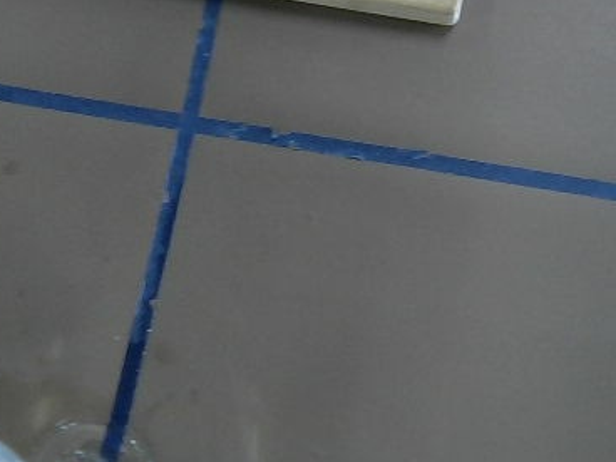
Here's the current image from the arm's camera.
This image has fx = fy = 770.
Prompt: Estimate how far the surface at (446, 275) lies from the surface at (133, 327) in the physical scene.
Response: 17.2 cm

Prompt: Estimate how far the surface at (471, 370) lies from the surface at (92, 332) in the physical scene.
Response: 20.5 cm

Prompt: Estimate how far the surface at (193, 330) lies from the surface at (293, 211) in the physical scene.
Response: 8.4 cm

Prompt: depth of the surface at (133, 327)
Response: 43.0 cm

Prompt: From the viewpoint of this shot, is the surface at (293, 211) under 70 cm away?
Response: Yes

Prompt: Camera distance of the surface at (446, 275)?
Response: 41.3 cm

Prompt: depth of the surface at (193, 330)
Response: 42.5 cm

